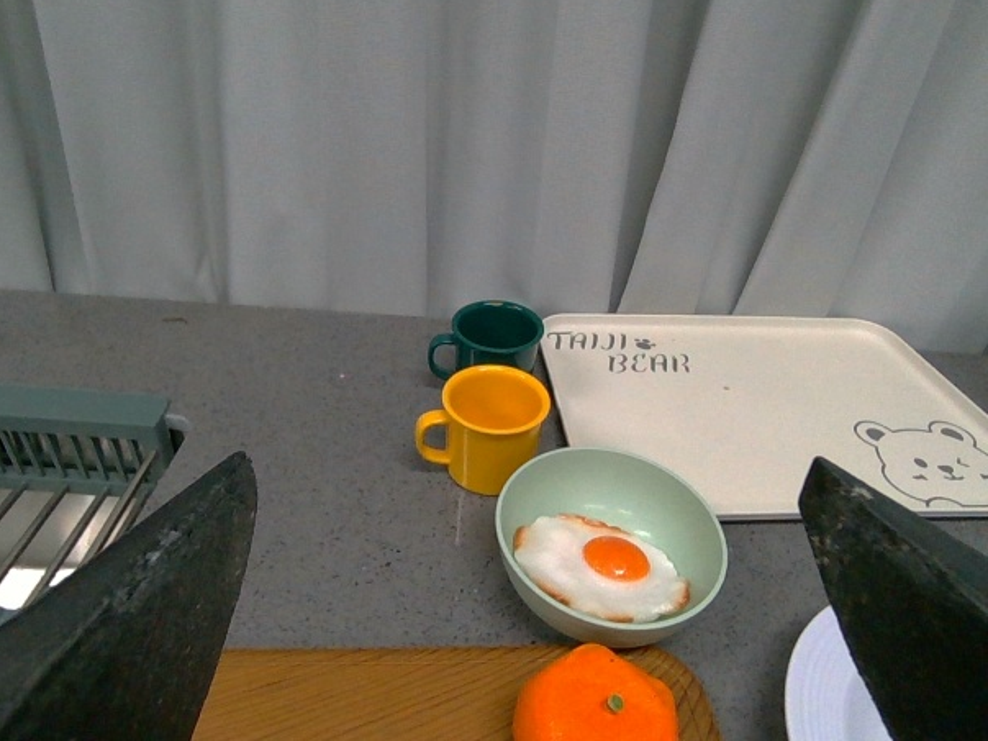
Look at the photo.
Find the left/right offset of the plate at 836,715 relative to the tips of the gripper.

It's 17.9 centimetres to the right.

Given the gripper's current pointing direction, how far ahead of the fingertips is the plate at 836,715?

The plate at 836,715 is 11.4 centimetres ahead.

